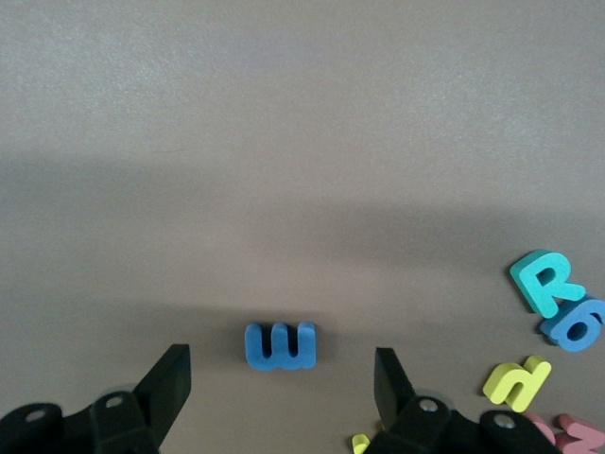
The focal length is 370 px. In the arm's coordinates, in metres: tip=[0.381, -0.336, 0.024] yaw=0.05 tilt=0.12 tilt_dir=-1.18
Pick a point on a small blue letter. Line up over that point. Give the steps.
Small blue letter: at (280, 346)
Spot straight below the gripper: (283, 341)
Error right in the picture ≈ -0.002 m
Error up in the picture ≈ -0.004 m
Picture right, in the arm's axes = (cos(yaw), sin(yaw)) = (cos(0.05), sin(0.05)) = (0.999, 0.050)
Picture up, in the arm's axes = (-sin(yaw), cos(yaw)) = (-0.050, 0.999)
Move = error right × picture right + error up × picture up = -0.002 × (0.999, 0.050) + (-0.004) × (-0.050, 0.999) = (-0.002, -0.004) m
Goal = tip + move = (0.381, -0.336) + (-0.002, -0.004) = (0.379, -0.340) m
Distance to move = √((-0.002)² + (-0.004)²) = 0.004 m
Lined up to begin with (within 0.02 m)? 0.004 < 0.02, so yes
